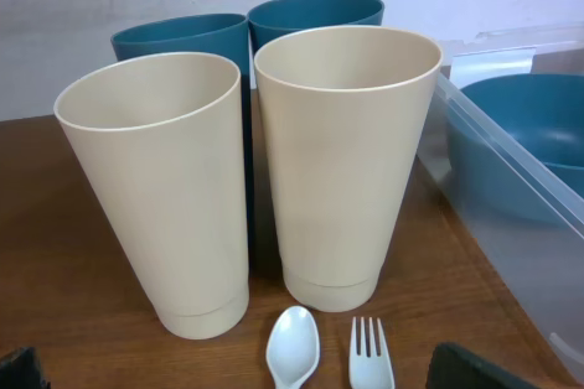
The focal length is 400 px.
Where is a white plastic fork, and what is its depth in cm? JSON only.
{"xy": [370, 363], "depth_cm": 24.6}
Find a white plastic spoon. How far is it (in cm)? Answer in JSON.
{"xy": [293, 346], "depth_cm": 25.7}
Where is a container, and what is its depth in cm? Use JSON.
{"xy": [563, 258], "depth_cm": 20.2}
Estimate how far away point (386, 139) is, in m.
0.186
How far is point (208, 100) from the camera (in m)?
0.229
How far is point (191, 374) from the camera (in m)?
0.258
